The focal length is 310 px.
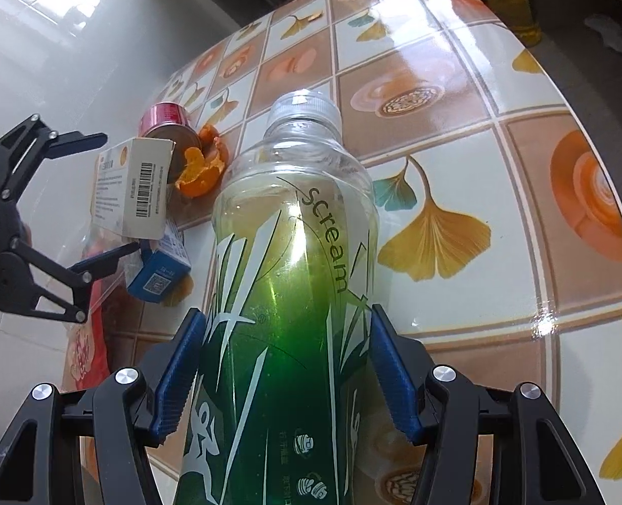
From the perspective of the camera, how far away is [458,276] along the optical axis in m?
0.122

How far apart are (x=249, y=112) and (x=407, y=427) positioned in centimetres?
29.1

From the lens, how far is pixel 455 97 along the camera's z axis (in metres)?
0.151

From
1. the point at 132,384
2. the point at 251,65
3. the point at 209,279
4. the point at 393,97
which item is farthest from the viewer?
the point at 251,65

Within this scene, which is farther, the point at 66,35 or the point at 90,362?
the point at 66,35

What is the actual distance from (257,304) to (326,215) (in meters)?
0.035

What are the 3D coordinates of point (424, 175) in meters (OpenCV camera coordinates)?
(0.059, -0.039, 0.149)

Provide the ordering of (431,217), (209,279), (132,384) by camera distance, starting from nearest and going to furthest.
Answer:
(132,384) < (431,217) < (209,279)

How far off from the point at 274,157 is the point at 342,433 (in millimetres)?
95

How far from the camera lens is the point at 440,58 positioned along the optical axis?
0.167 meters

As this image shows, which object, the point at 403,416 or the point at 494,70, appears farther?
the point at 494,70

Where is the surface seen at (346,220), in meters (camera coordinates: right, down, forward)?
(0.012, -0.011, 0.101)

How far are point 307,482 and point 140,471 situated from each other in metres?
0.046

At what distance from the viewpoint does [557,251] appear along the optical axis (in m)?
0.098

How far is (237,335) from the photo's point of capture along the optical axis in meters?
0.086

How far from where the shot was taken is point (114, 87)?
0.516 m

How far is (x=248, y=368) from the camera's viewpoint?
0.082 metres

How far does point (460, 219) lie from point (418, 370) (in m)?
0.078

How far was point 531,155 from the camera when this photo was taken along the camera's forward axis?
0.381 ft

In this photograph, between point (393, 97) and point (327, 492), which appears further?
point (393, 97)

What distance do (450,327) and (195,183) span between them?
0.221 metres

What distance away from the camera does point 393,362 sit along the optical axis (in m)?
0.087

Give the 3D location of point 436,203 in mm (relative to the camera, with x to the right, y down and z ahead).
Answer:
(60, -23, 139)
